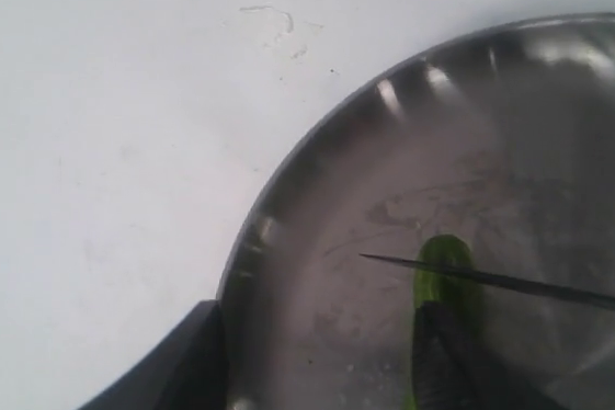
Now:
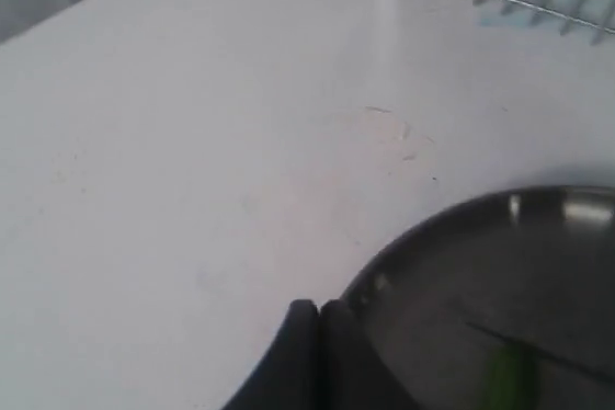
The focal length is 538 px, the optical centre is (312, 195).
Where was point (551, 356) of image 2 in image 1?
[502, 248]
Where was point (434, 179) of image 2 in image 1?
[331, 71]
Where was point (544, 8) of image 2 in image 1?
out of view
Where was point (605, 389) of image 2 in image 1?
[577, 273]
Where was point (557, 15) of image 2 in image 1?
out of view
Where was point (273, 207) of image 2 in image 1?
[153, 155]
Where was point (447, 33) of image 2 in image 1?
out of view
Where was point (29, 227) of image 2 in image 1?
out of view
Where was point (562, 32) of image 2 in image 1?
out of view
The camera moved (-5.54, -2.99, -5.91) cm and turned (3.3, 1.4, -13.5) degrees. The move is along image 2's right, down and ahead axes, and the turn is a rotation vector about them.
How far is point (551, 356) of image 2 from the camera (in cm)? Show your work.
Match in image 1: (502, 248)
Lens distortion: small
Without the rotation = (502, 248) rotated by (-3.3, -1.4, 13.5) degrees = (468, 320)
Shift in x = 468 - 551 = -83 px
Pixels from centre = 468 - 312 = 156 px
Depth = (focal length × move right - pixels from centre × move ahead) / shift = (538 × (-5.54) - 156 × (-5.91)) / (-83) = (-2980.52 - (-921.96)) / (-83) = -2058.56 / (-83) = 24.8 cm
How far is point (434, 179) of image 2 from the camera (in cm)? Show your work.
Match in image 1: (331, 71)
Lens distortion: small
Without the rotation = (331, 71) rotated by (-3.3, -1.4, 13.5) degrees = (342, 109)
Shift in x = 342 - 434 = -92 px
Pixels from centre = 342 - 312 = 30 px
Depth = (focal length × move right - pixels from centre × move ahead) / shift = (538 × (-5.54) - 30 × (-5.91)) / (-92) = (-2980.52 - (-177.3)) / (-92) = -2803.22 / (-92) = 30.5 cm
